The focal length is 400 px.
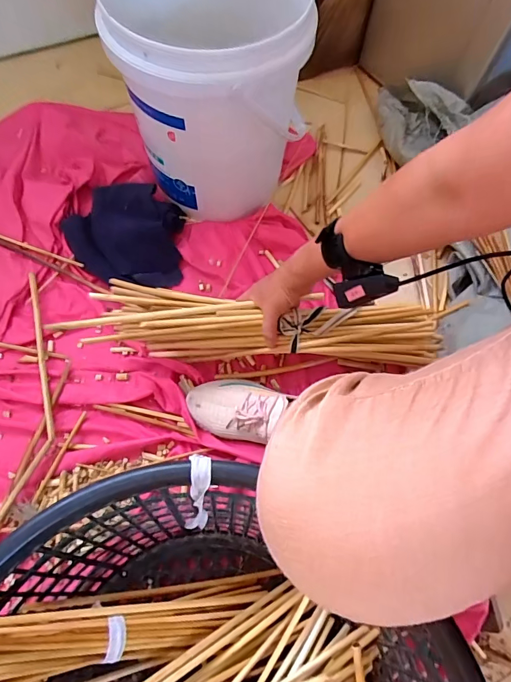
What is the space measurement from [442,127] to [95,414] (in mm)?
794

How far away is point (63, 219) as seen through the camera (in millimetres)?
728

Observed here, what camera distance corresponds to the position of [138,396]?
0.616m

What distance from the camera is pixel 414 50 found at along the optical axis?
0.856 metres

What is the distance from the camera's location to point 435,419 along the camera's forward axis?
0.189 m

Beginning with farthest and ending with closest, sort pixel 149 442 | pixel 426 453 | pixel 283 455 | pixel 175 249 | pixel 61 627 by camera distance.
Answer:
pixel 175 249 → pixel 149 442 → pixel 61 627 → pixel 283 455 → pixel 426 453

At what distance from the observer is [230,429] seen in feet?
1.865

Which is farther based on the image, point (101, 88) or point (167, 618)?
point (101, 88)

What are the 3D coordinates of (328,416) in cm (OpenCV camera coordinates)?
(3.6, 3.7, 20.0)

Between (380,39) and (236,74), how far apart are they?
570 mm

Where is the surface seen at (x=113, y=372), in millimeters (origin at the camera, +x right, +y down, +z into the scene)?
(-226, 50, 643)

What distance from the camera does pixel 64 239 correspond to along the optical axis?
2.357 feet

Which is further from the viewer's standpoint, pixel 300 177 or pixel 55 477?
pixel 300 177

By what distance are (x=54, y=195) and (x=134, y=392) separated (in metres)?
0.399

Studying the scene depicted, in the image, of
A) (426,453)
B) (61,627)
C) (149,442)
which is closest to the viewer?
(426,453)

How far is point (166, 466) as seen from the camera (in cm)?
39.7

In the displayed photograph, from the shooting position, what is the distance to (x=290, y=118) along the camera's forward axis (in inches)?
24.09

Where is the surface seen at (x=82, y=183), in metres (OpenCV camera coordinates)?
(-0.322, -0.293, 0.753)

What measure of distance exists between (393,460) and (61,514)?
1.094 feet

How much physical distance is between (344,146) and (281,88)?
326 millimetres

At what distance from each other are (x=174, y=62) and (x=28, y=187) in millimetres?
411

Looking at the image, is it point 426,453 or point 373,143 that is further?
point 373,143

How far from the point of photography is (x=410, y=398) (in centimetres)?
20.3
